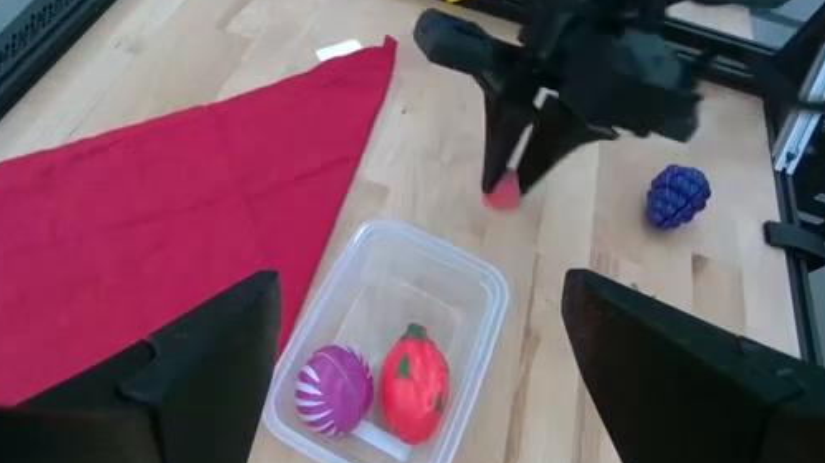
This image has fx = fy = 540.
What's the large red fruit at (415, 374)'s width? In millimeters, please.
45 millimeters
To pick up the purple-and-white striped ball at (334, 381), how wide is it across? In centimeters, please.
5.0 centimeters
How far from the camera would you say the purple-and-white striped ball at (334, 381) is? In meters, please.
0.341 meters
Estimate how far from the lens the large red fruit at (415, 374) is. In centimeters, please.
35.0 centimeters
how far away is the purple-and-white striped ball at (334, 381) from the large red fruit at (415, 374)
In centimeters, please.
5.3 centimeters
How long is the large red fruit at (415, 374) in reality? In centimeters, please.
7.5 centimeters
